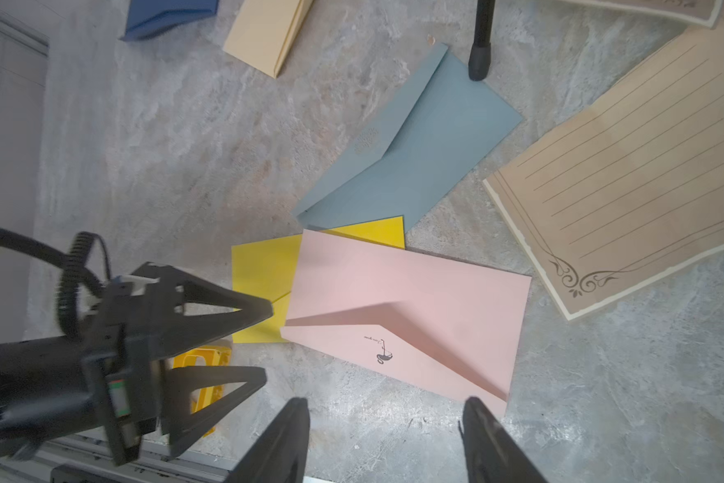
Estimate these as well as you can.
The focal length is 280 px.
If the gripper were lined up over the pink envelope near (406, 296) but meant to reach the yellow envelope near (259, 283), which way should it shift in the image, left or right? -> Left.
Scanning the image like a line of English text, which would you come to first, the pink envelope near (406, 296) or the yellow envelope near (259, 283)? -> The yellow envelope.
